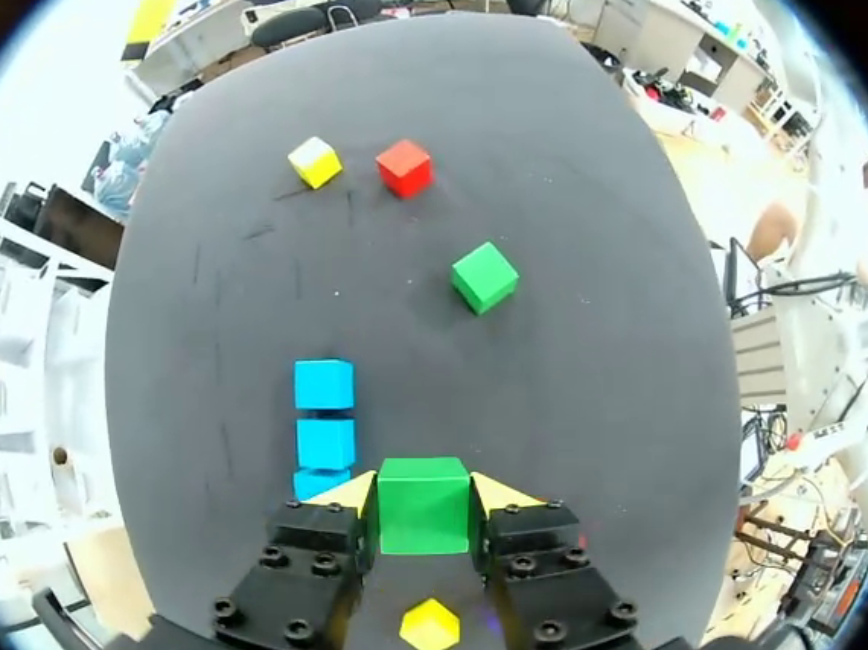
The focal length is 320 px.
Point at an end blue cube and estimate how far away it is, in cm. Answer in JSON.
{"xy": [322, 379], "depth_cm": 19.0}
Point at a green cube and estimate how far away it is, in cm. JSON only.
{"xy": [424, 492], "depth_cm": 9.7}
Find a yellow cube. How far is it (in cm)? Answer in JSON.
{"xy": [314, 159], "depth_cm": 21.5}
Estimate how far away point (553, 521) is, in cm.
6.7
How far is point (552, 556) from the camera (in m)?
0.060
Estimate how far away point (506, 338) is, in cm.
21.4
